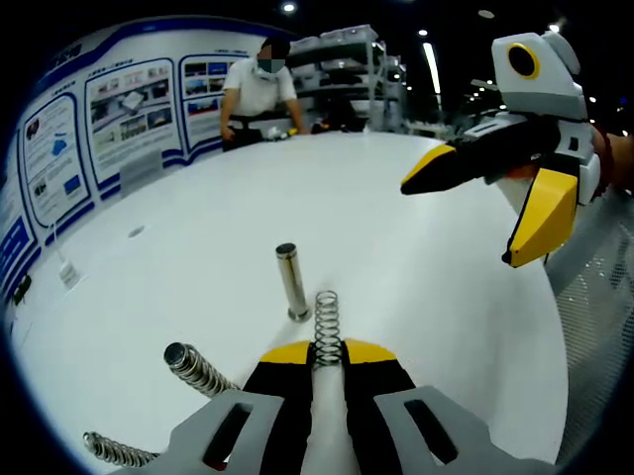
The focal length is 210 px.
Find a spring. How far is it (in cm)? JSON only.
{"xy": [326, 319], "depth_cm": 13.5}
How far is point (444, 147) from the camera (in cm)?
11.0
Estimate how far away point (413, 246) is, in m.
0.201
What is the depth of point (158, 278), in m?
0.177
